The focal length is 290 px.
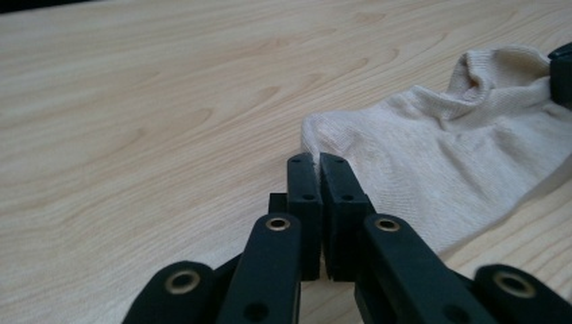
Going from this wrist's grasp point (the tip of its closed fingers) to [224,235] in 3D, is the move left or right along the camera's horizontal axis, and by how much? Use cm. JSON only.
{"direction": "left", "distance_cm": 3.7}

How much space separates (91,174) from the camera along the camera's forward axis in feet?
0.491

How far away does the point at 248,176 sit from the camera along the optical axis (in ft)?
0.496

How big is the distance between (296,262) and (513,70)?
17.3 centimetres

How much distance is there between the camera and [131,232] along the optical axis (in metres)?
0.128

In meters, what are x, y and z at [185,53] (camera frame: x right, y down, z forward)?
(-0.081, -0.088, 0.237)

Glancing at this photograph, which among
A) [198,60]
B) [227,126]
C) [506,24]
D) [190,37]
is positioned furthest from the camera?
[506,24]

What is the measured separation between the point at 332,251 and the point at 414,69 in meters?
0.197

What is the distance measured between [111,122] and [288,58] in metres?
0.135

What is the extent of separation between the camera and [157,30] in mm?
265

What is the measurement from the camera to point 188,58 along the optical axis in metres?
0.232

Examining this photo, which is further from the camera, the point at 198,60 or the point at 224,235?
the point at 198,60

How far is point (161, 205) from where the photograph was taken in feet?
0.452

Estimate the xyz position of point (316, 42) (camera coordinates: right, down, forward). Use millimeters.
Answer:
(28, -103, 253)

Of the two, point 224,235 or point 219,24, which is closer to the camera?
point 224,235

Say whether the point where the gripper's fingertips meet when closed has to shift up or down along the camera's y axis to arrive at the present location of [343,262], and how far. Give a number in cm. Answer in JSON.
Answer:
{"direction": "down", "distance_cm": 2.1}

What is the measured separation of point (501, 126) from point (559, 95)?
2.8 centimetres

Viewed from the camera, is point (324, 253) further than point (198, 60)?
No

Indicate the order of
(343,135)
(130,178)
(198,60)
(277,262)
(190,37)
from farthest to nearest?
1. (190,37)
2. (198,60)
3. (130,178)
4. (343,135)
5. (277,262)

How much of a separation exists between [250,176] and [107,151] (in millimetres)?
82

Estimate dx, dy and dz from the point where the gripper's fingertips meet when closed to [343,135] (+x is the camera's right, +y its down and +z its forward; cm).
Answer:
(1.3, -1.7, 0.7)

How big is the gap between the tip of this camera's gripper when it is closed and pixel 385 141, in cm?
4.6

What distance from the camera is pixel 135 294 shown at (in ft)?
0.364

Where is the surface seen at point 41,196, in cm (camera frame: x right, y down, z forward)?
(-11.8, 1.7, 14.0)

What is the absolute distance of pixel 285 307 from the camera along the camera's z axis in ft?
0.161

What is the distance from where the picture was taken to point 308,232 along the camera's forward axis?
78 millimetres

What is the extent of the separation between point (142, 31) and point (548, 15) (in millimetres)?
407
